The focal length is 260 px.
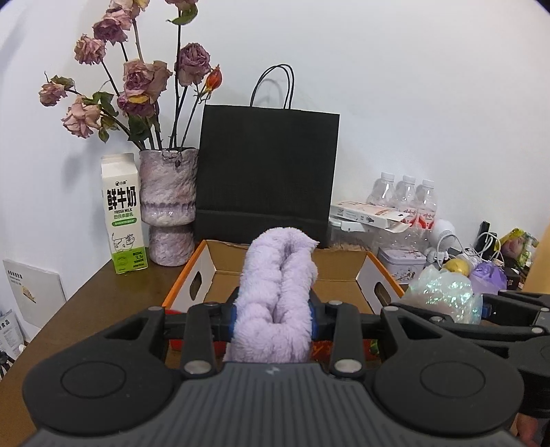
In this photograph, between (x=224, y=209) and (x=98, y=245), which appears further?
(x=98, y=245)

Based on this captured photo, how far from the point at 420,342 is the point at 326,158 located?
410 millimetres

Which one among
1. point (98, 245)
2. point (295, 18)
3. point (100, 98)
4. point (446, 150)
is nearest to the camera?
point (100, 98)

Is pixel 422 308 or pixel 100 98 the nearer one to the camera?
pixel 422 308

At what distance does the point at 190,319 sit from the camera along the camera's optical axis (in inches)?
3.41

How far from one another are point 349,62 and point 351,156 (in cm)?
22.8

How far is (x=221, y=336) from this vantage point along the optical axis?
0.097 meters

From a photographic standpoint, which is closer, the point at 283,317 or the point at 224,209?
the point at 283,317

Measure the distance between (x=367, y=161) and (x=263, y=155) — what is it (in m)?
0.263

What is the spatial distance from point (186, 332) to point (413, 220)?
1.970 ft

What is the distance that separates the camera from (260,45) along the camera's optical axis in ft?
1.527

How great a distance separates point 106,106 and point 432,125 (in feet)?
2.447

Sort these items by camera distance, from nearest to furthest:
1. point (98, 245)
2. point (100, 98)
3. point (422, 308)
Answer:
point (422, 308) → point (100, 98) → point (98, 245)

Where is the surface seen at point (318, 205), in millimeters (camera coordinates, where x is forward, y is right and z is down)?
(467, 82, -45)

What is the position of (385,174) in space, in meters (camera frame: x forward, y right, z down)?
(0.538, 0.256, -0.126)

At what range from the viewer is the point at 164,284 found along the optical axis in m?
0.441

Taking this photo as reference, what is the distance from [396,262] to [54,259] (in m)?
1.000

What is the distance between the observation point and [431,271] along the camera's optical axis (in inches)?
5.63

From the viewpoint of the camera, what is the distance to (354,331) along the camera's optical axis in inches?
3.12

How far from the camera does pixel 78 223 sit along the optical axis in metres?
0.584

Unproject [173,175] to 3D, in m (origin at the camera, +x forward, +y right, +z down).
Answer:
(0.436, -0.184, -0.099)

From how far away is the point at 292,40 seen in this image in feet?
1.513

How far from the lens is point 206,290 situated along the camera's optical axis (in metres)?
0.426
